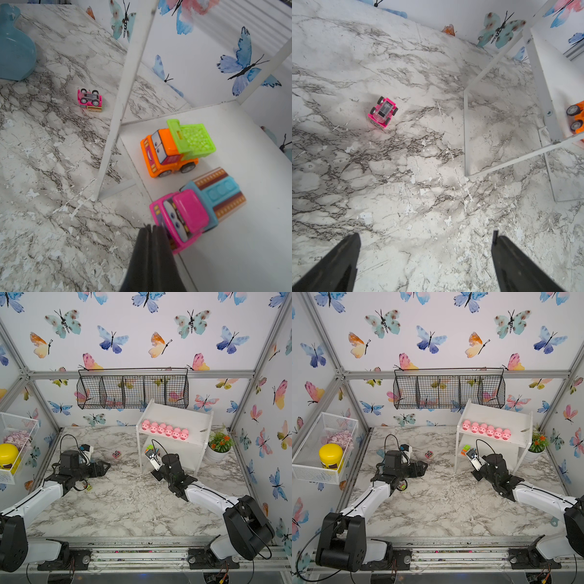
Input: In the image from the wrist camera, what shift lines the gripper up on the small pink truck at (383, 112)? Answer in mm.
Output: 61mm left, 24mm up
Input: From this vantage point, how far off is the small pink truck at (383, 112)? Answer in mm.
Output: ~240mm
